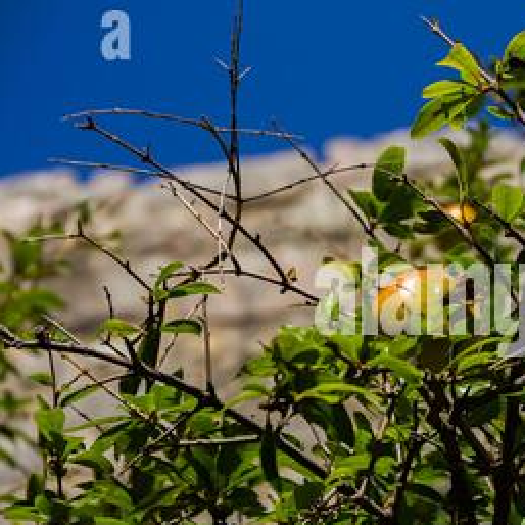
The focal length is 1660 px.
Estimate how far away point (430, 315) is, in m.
1.204
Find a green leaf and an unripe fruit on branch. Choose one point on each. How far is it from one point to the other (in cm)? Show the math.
Green leaf: at (331, 393), depth ≈ 111.4 cm
Unripe fruit on branch: at (411, 299), depth ≈ 124.3 cm
Difference across the image ≈ 8.3 cm
Depth difference = 124.3 − 111.4 = 12.9 cm
Straight-line distance = √(difference across the image² + depth difference²) = √(8.3² + 12.9²) = 15.3 cm
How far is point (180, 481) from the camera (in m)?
1.288
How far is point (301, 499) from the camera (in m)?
1.177
